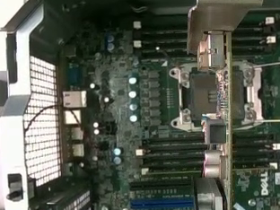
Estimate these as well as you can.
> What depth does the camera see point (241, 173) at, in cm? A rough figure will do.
38
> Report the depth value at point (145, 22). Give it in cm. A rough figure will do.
39
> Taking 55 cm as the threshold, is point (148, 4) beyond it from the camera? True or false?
false
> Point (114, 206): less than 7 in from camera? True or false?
false
